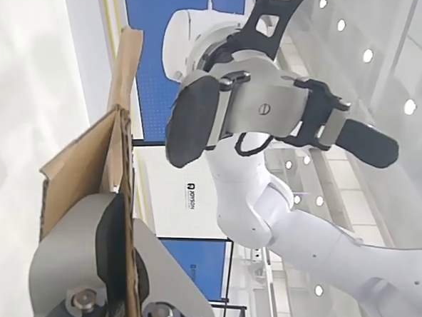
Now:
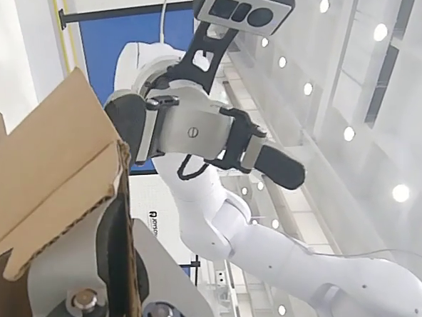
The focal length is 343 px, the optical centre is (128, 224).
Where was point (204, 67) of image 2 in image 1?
[268, 33]
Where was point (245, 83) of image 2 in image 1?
[298, 48]
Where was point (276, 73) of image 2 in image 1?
[334, 38]
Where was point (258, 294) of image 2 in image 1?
[295, 273]
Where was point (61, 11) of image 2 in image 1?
out of view
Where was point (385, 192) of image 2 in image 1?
out of view
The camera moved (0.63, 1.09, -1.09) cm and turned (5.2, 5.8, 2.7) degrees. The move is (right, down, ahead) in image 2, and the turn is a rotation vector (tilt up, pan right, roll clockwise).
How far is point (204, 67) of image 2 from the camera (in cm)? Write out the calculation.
Same point in image 1: (268, 33)
Lens distortion: too large to triangulate
Depth ≈ 32.9 cm
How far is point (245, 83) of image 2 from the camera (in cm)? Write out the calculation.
Same point in image 1: (298, 48)
Lens distortion: too large to triangulate
Depth ≈ 692.6 cm
